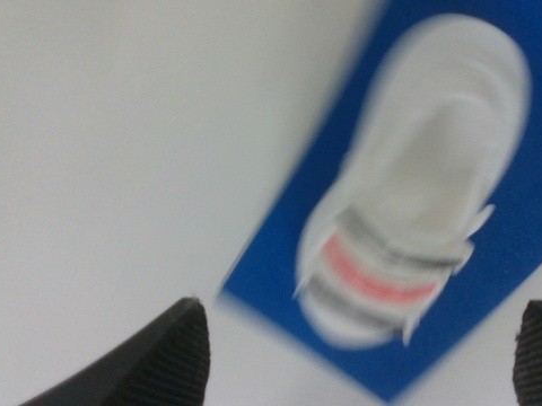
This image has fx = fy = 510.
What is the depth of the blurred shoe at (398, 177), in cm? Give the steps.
Actual span ≈ 5.7 cm
Endpoints: (348, 153), (485, 219)
Span in pixels = √((485 - 348)² + (219 - 153)²) = 152 px
Distance = focal length × actual span / span in pixels = 510 × 5.7 / 152 = 19.1 cm
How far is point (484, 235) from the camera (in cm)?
19.3
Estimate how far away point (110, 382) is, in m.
0.080
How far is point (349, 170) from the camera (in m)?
0.190
